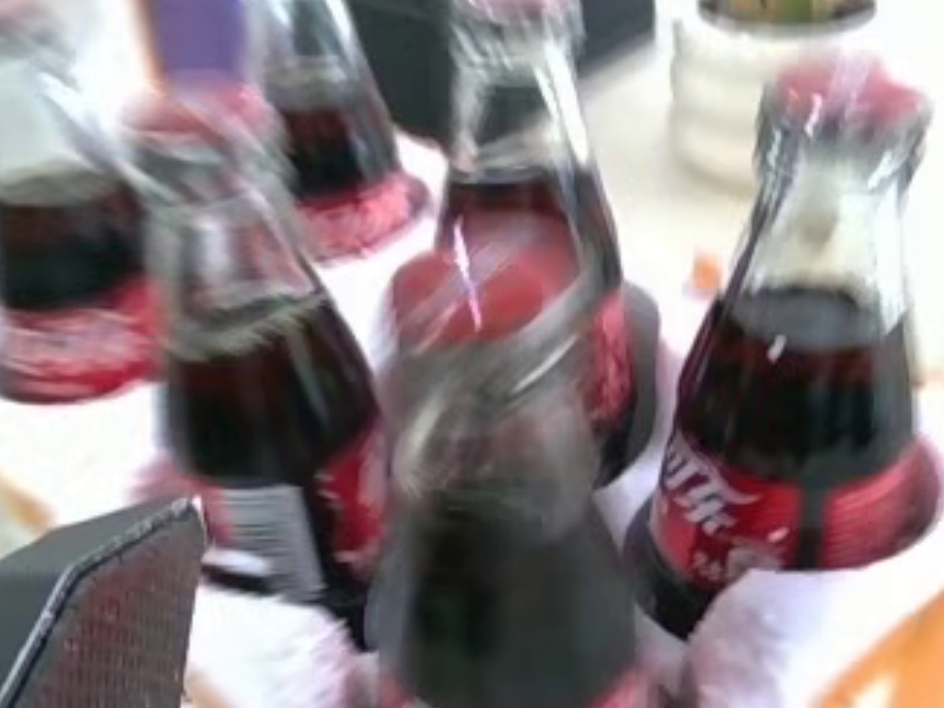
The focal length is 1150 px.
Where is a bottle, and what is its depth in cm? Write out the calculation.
Position in the image: (793, 473)
Edges: (762, 567), (910, 91)
Size in pixels = √((910 - 762)² + (567 - 91)²) = 498 px
Physical size ≈ 9.2 cm
Distance = focal length · physical size / size in pixels = 1150 · 9.2 / 498 = 21.2 cm
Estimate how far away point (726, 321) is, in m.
0.221
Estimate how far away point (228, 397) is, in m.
0.225
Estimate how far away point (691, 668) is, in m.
0.212
